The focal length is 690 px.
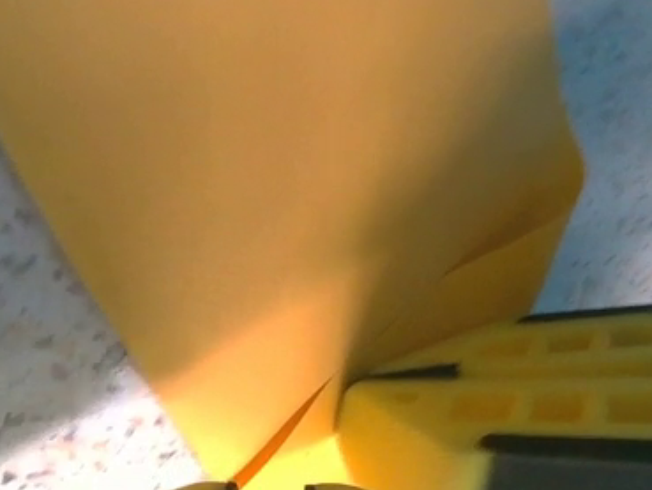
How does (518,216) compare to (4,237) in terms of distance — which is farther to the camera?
(518,216)

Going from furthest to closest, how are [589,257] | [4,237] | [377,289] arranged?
1. [589,257]
2. [377,289]
3. [4,237]

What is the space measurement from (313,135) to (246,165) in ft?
0.04

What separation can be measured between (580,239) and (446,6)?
0.07 metres

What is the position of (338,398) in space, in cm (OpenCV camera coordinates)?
(0.2, 3.0, 13.3)

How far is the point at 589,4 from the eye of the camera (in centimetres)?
14.1

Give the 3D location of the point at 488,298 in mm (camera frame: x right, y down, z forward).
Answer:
(33, 11, 146)

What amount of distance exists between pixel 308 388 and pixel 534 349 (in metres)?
0.04

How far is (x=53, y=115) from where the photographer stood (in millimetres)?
85

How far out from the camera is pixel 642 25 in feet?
0.50

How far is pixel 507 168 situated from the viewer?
142 millimetres

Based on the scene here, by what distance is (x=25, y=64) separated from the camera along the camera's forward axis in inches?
3.20

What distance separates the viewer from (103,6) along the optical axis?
0.09 meters

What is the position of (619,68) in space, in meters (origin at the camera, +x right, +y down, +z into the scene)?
(0.062, -0.038, 0.153)

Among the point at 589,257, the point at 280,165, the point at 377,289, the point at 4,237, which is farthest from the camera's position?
the point at 589,257

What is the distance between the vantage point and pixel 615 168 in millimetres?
165

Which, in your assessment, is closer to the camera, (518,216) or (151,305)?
(151,305)

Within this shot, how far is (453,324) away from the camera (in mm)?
143

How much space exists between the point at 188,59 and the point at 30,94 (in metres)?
0.02

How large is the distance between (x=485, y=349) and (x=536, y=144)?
4.3cm

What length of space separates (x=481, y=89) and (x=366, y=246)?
0.118 feet

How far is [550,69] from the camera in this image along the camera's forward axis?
5.50 inches
